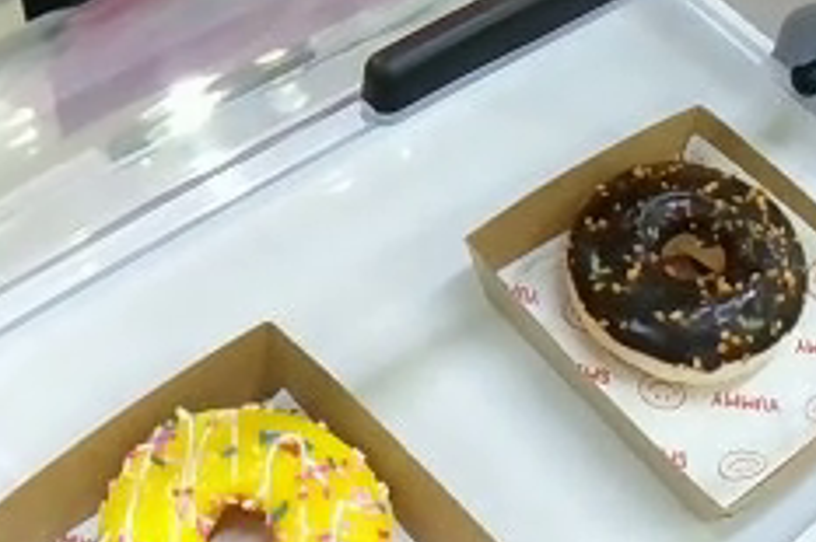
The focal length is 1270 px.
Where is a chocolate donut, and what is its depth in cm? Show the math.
Position in the image: (684, 264)
Opposite edges: (569, 272), (803, 272)
Apparent size = 803 − 569 = 234 px
Real size ≈ 9.2 cm
Depth = focal length × real size ÷ apparent size = 1270 × 9.2 ÷ 234 = 49.9 cm
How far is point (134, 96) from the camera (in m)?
0.293
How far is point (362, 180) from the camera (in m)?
0.514
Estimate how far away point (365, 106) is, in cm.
28.5
